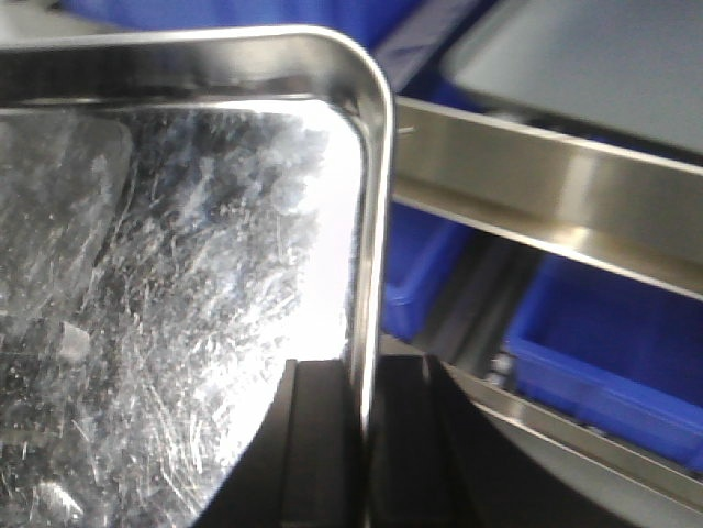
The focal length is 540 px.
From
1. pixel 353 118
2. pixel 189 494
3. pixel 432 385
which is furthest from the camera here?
pixel 353 118

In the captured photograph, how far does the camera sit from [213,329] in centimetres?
14.5

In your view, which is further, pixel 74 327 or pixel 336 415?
pixel 74 327

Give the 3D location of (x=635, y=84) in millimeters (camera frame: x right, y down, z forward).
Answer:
(178, -102, 345)

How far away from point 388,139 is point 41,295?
0.11 m

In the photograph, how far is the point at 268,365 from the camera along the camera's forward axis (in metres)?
0.14

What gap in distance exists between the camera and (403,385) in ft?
0.34

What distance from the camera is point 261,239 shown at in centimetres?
14.8

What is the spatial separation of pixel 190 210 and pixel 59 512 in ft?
0.28

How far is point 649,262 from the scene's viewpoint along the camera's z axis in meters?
0.32

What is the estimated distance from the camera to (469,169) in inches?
13.48

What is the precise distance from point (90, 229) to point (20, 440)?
6.2 cm

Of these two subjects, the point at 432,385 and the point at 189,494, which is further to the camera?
the point at 189,494

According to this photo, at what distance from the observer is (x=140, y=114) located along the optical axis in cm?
16.9

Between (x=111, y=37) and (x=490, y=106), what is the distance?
255mm

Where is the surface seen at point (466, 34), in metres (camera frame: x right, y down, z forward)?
(0.085, -0.158, 0.407)

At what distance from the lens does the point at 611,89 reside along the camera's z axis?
346mm
